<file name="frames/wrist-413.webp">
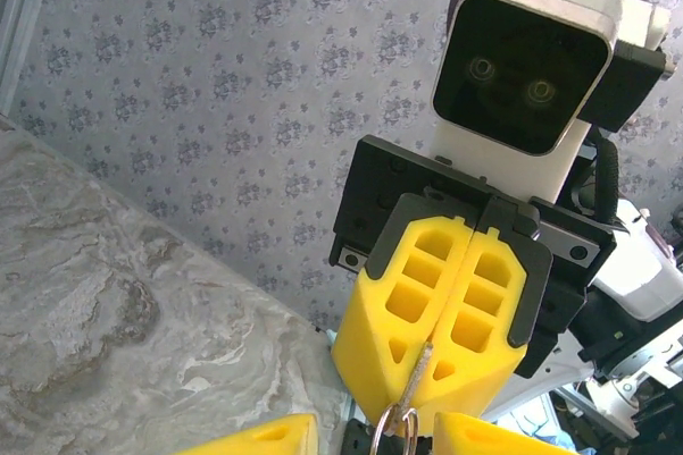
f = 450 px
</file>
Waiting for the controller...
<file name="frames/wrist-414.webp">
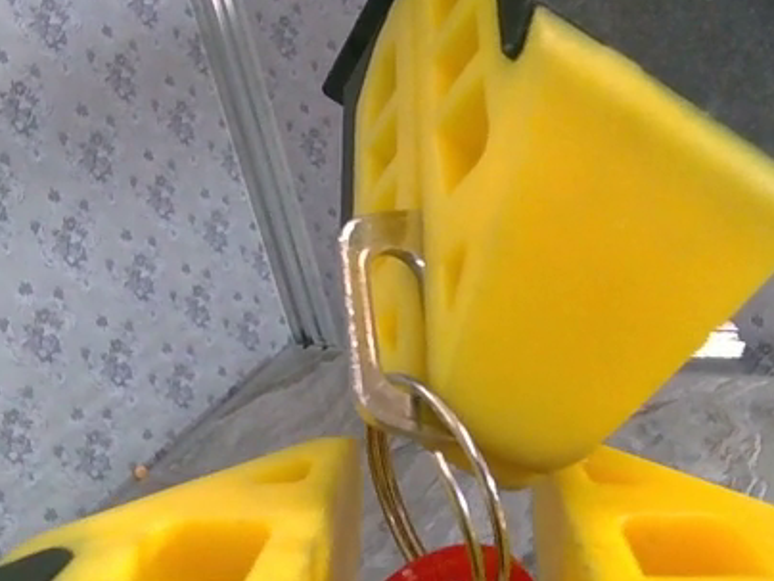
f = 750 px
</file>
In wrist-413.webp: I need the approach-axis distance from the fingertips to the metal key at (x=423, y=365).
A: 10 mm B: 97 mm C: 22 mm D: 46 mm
C
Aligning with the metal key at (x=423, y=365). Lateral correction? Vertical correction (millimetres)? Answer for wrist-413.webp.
Right by 12 mm, up by 2 mm.
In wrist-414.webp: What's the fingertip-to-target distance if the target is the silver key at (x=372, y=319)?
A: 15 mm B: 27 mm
B
